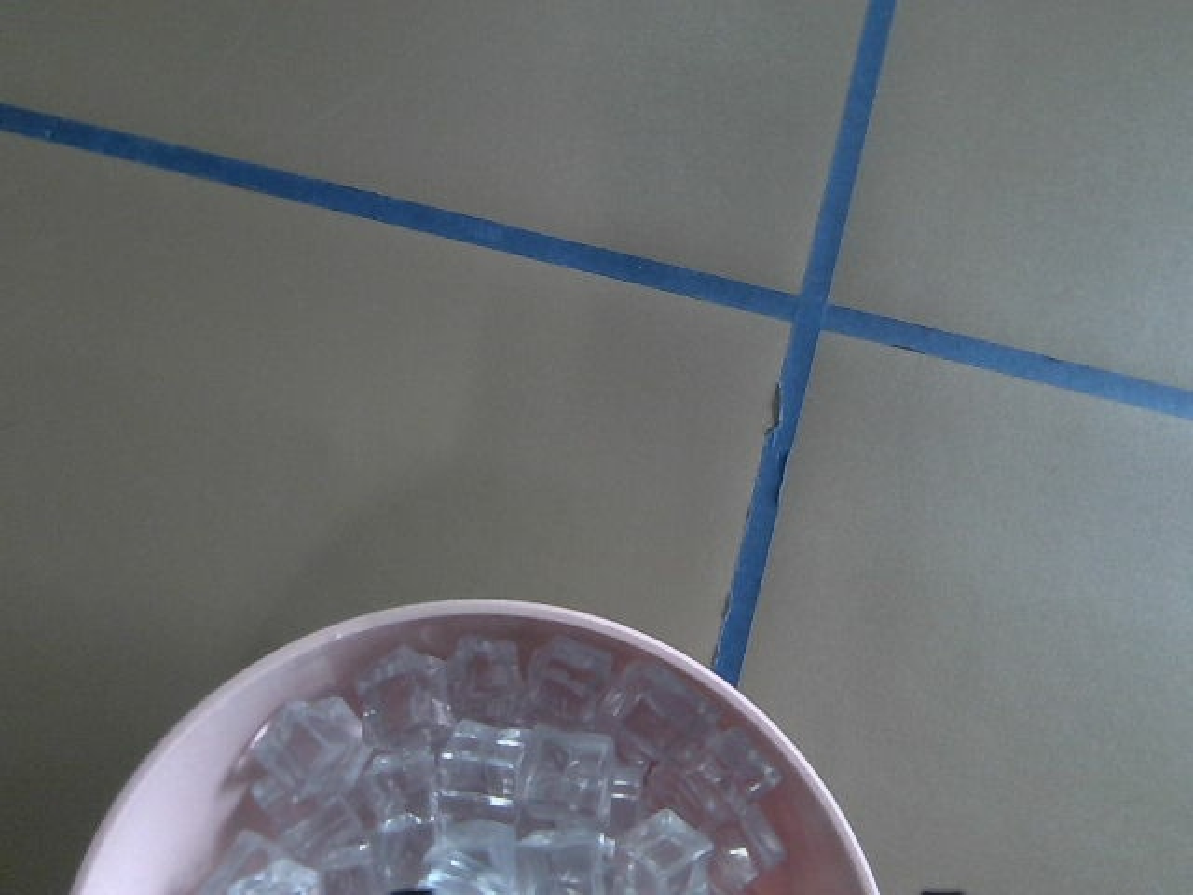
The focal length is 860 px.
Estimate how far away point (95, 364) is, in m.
0.313
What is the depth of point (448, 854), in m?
0.243
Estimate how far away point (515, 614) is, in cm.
20.7
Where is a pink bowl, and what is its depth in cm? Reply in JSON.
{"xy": [179, 810], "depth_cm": 22.9}
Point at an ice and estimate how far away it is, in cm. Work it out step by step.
Position in the image: (403, 688)
Endpoints: (395, 651), (412, 743)
Span in the image = √((412 − 395)² + (743 − 651)²) = 94 px
True span ≈ 2.7 cm
Distance from the camera = focal length × true span / span in the image = 860 × 2.7 / 94 = 24.7 cm
